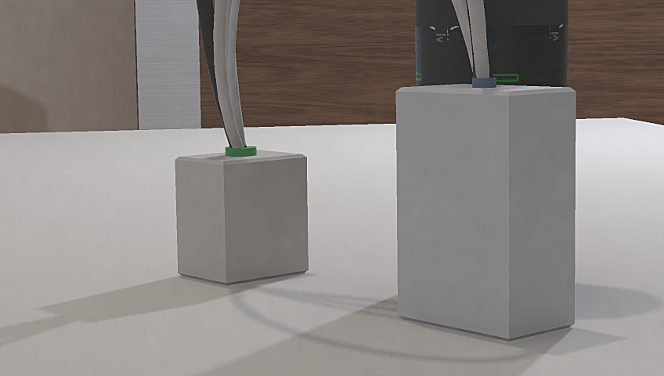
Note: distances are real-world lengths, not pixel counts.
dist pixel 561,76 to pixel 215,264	9.4 inches.
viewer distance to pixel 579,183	54.5 inches.
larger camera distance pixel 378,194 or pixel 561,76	Pixel 378,194.
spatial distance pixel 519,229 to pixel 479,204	0.9 inches.
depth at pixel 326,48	165.0 inches.
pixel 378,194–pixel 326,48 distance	114.2 inches.
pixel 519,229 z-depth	28.0 inches.
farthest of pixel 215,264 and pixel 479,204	Pixel 215,264.
